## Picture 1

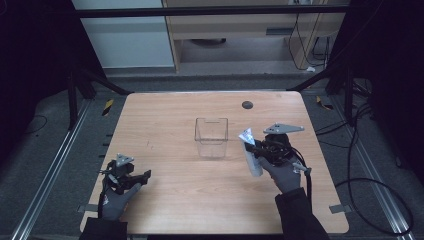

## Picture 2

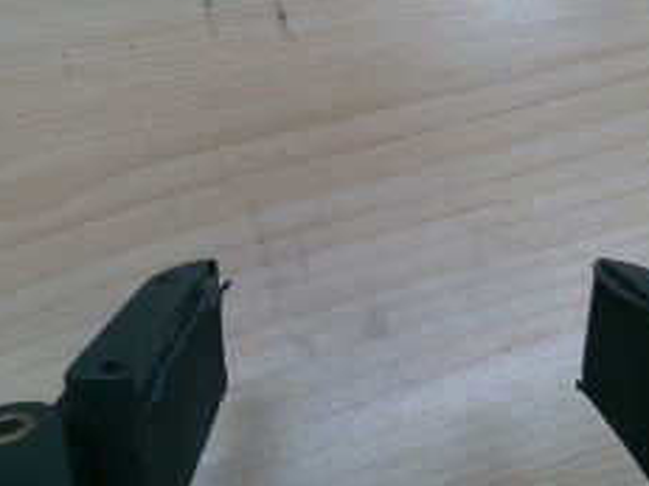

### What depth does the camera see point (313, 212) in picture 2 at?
15.6 cm

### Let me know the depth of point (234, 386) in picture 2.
13.6 cm

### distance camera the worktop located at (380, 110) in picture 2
17.2 cm

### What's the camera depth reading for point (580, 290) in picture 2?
14.6 cm

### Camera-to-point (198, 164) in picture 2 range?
16.3 cm

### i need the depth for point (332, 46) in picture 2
18.2 cm

